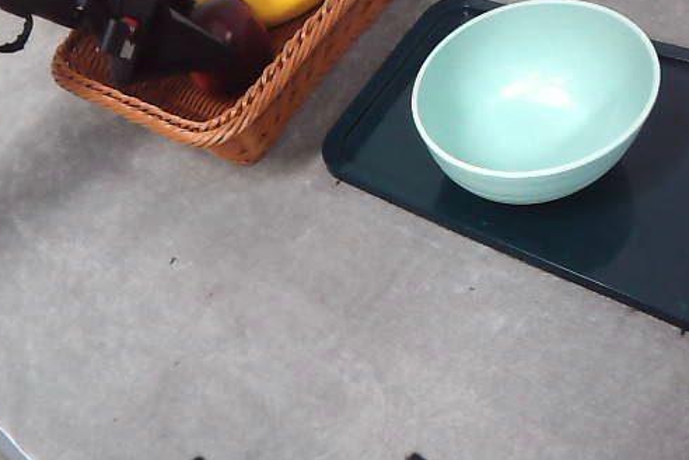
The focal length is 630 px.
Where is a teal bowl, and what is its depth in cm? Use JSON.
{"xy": [537, 94], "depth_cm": 38.0}
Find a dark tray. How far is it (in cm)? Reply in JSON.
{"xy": [649, 236], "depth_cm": 33.1}
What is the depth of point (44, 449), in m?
0.390
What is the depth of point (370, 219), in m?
0.393
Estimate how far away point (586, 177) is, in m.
0.315
